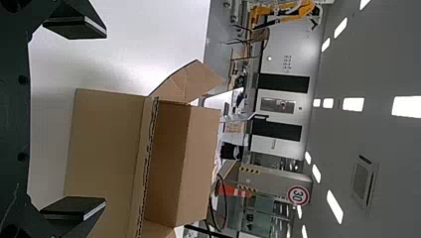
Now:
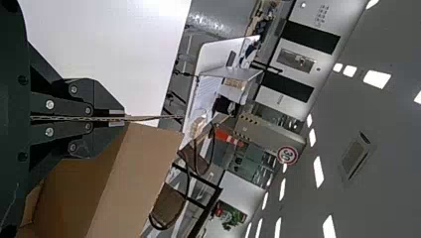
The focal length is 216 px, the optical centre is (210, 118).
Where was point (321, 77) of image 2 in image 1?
[305, 115]
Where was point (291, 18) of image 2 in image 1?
[262, 70]
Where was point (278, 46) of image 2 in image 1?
[258, 96]
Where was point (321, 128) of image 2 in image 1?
[321, 161]
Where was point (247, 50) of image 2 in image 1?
[237, 100]
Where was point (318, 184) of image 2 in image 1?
[339, 220]
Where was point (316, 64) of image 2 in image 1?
[296, 105]
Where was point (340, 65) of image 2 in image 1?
[318, 100]
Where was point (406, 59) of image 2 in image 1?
[370, 82]
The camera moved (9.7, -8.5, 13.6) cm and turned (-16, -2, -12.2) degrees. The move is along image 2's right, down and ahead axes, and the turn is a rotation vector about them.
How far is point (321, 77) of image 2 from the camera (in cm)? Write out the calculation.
Match in image 1: (305, 115)
Lens distortion: small
Corrected for the turn = (305, 115) rotated by (16, 2, 12.2) degrees = (322, 75)
Shift in y = 75 - 77 = -2 px, too small to triangulate
Depth ≈ 942.7 cm
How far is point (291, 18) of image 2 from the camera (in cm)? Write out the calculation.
Match in image 1: (262, 70)
Lens distortion: small
Corrected for the turn = (262, 70) rotated by (16, 2, 12.2) degrees = (293, 15)
Shift in y = 15 - 18 = -3 px, too small to triangulate
Depth ≈ 922.1 cm
